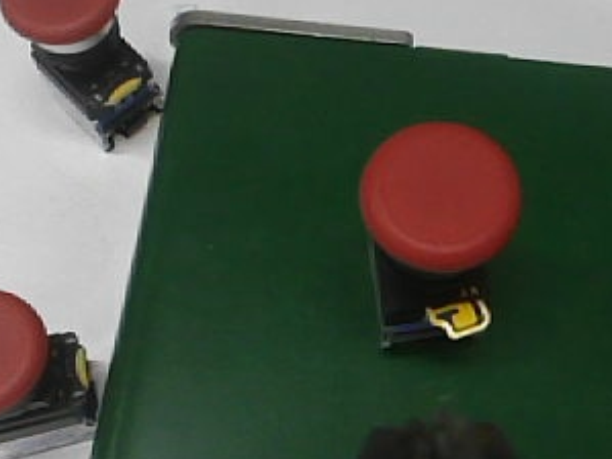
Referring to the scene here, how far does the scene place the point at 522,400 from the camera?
0.940 ft

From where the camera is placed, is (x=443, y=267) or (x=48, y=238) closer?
(x=443, y=267)

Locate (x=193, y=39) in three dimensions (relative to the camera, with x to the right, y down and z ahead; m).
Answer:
(-0.036, -0.062, 0.340)

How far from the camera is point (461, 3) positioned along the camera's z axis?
16.61 inches

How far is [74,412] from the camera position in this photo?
12.98 inches

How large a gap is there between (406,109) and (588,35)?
0.129m

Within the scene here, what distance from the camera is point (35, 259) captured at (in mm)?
388

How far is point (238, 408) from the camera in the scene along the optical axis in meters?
0.290

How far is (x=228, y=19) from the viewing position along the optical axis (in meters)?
0.340

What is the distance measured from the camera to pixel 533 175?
1.033 feet

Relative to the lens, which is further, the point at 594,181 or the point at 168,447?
the point at 594,181

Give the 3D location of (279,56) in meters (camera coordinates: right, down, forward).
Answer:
(-0.008, -0.057, 0.336)

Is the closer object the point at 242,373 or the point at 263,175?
the point at 242,373

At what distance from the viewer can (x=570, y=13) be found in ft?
1.370

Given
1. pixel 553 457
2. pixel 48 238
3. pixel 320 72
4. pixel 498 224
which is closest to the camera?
pixel 498 224

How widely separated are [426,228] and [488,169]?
22 mm

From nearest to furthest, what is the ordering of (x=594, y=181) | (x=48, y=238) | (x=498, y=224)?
(x=498, y=224) < (x=594, y=181) < (x=48, y=238)

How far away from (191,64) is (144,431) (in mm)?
120

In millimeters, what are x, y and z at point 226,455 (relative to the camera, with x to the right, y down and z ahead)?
(-22, 64, 285)

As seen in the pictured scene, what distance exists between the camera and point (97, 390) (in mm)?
365

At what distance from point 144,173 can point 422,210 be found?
0.182 metres

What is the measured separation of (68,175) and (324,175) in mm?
126

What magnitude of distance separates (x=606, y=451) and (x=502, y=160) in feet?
0.311
